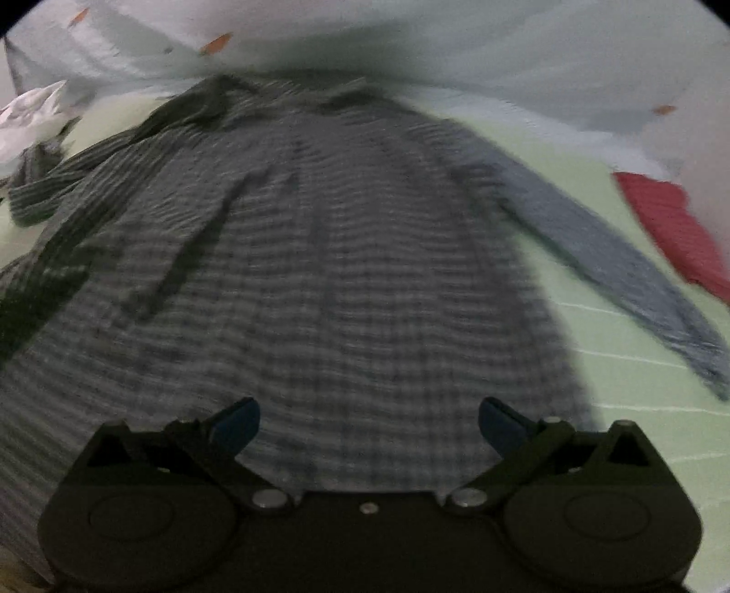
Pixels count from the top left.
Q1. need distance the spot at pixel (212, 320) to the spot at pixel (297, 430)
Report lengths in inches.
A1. It's about 4in.

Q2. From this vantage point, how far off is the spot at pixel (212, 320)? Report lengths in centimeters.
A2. It's about 20cm away.

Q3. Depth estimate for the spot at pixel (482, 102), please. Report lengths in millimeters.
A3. Looks like 465mm.

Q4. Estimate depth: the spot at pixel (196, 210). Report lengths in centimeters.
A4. The depth is 26cm.

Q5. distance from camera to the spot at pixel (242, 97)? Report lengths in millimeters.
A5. 370mm, roughly.

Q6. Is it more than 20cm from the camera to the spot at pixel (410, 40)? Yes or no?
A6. Yes.

